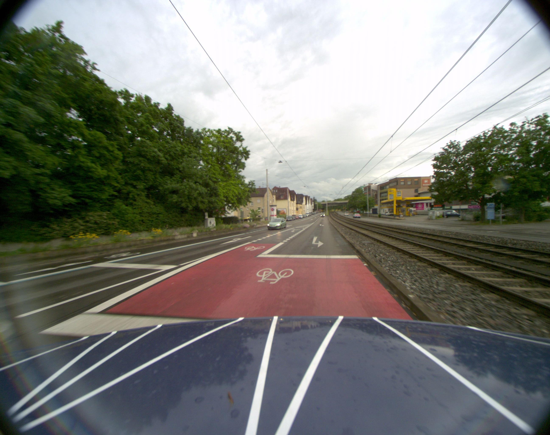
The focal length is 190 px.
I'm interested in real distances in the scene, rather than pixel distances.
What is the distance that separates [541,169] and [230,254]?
103 feet

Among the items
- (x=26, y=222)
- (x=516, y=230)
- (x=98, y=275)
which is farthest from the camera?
(x=516, y=230)

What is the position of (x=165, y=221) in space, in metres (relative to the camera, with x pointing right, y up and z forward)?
(-10.15, -0.12, 17.71)

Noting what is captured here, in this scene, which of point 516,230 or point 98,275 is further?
point 516,230

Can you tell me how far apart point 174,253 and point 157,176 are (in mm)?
11080

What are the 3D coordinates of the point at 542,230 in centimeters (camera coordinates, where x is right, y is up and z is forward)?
(2266, -94, 1642)

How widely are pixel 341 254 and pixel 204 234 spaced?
13.2 metres

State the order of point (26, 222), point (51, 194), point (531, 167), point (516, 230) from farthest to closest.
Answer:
1. point (531, 167)
2. point (516, 230)
3. point (26, 222)
4. point (51, 194)

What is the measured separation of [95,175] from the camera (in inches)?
489

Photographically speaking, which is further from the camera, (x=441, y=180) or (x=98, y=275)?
(x=441, y=180)

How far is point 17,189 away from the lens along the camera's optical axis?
8.02m

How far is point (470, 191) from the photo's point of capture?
26947 mm

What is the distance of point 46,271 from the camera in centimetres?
685

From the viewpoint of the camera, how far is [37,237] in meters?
10.1

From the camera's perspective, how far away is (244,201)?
33184mm

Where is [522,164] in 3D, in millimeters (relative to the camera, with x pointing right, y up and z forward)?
(26717, 6005, 20963)

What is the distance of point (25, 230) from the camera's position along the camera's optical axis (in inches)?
394

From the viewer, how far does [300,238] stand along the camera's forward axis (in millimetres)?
13633

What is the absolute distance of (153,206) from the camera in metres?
18.3

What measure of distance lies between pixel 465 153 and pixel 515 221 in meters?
9.70

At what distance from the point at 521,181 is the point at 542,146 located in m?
3.67

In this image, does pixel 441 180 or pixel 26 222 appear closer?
pixel 26 222

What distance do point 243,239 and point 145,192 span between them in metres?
9.67
